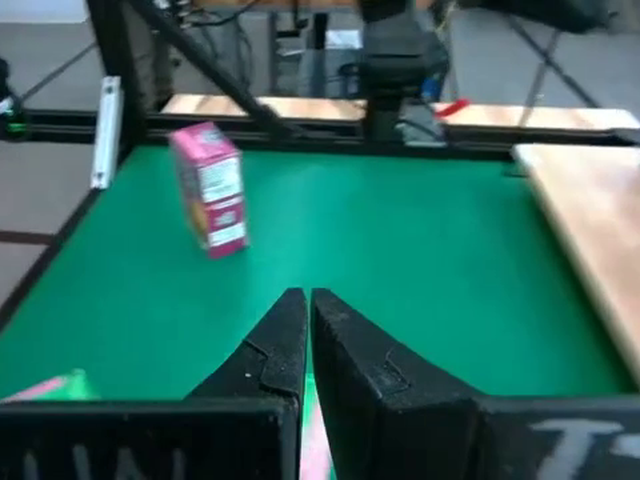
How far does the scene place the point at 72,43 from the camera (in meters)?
2.970

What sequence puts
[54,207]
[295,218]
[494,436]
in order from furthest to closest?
[54,207]
[295,218]
[494,436]

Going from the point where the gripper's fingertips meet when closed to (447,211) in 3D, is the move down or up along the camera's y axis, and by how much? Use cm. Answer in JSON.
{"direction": "up", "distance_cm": 5.2}

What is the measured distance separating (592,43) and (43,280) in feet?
13.998

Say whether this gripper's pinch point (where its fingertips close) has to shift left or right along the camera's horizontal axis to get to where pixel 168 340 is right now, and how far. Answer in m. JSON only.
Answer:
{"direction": "left", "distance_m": 0.133}

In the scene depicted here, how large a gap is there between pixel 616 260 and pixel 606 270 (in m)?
0.019

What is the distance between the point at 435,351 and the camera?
381 mm

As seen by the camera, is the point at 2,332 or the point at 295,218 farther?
the point at 295,218

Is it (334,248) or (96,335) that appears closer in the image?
(96,335)

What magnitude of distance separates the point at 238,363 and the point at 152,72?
26.37 inches

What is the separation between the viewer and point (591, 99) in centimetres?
275.9

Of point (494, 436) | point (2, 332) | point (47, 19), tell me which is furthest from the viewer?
point (47, 19)

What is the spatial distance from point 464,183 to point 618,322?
0.837 feet

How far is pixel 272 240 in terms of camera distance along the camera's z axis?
47.9 centimetres

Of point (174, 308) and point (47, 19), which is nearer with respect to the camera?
point (174, 308)

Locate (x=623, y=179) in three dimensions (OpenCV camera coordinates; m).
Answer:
(0.329, -0.066, 0.507)

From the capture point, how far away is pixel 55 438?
0.033 meters

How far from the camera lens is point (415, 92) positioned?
0.571 m

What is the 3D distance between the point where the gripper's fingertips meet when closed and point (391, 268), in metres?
0.352

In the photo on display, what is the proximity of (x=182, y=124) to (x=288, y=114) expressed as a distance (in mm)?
171

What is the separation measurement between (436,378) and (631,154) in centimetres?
60.7

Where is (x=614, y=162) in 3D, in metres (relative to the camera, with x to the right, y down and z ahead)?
(0.335, -0.090, 0.533)

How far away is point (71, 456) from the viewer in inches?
1.31

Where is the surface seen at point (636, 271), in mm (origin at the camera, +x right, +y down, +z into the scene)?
(270, 27, 401)

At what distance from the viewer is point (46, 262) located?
437 mm

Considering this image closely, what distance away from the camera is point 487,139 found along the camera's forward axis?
25.12 inches

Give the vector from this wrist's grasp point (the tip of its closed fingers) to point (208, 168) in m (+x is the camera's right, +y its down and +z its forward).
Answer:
(-0.099, -0.082, 0.271)
